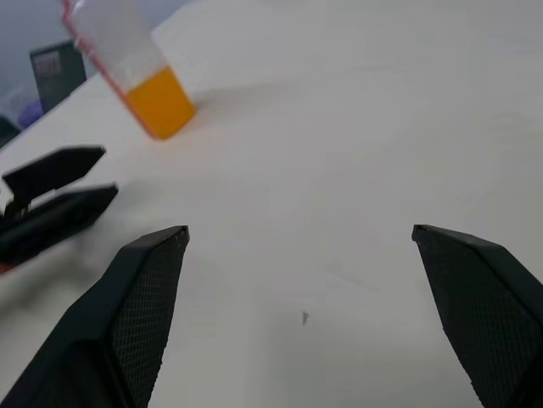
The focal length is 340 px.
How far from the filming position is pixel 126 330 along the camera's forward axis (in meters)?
0.062

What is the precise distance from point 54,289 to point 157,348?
0.211 metres

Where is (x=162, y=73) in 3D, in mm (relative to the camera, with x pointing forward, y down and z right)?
(324, -130, -103)

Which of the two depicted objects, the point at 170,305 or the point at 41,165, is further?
the point at 41,165

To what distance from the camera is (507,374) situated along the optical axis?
0.206 feet

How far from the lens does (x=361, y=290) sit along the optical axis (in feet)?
0.506

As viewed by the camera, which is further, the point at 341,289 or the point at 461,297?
the point at 341,289

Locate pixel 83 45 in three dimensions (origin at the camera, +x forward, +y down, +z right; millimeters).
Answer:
(280, -138, -157)

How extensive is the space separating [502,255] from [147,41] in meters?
0.332

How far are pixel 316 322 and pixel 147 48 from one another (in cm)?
28.9

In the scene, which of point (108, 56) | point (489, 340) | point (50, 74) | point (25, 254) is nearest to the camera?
point (489, 340)

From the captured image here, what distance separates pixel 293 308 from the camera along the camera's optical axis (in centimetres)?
16.2

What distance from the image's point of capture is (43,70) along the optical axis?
37.88 inches

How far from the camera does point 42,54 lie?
942mm

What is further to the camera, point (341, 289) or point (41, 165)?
point (41, 165)

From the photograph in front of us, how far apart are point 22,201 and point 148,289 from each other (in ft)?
0.766

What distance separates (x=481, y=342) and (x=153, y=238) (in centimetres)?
8.0

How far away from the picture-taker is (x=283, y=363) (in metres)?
0.146

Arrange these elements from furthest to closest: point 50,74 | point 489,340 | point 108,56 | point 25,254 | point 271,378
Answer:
1. point 50,74
2. point 108,56
3. point 25,254
4. point 271,378
5. point 489,340

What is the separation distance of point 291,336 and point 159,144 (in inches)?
10.17

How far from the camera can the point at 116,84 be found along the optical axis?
0.306 m

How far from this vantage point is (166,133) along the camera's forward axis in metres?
0.343

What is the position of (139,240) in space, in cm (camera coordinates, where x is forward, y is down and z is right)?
(8.6, 0.9, -3.3)
